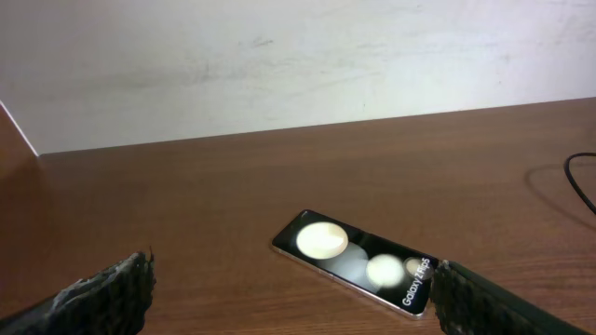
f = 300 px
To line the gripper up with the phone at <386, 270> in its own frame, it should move 3.4 inches to the right and 5.8 inches down.
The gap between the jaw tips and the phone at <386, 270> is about 8.9 inches.
